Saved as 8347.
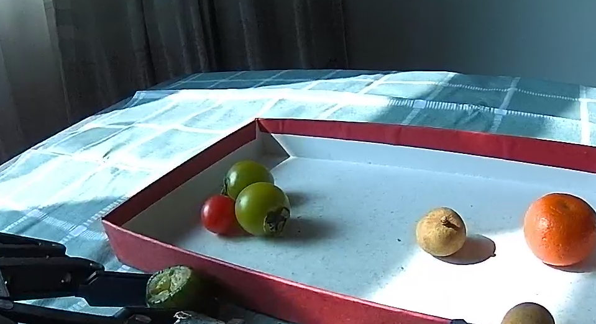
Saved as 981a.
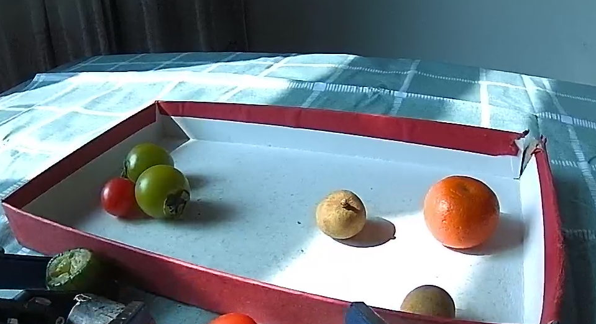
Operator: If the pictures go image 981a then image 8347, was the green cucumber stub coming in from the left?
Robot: Yes
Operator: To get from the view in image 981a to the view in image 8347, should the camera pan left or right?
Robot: Left
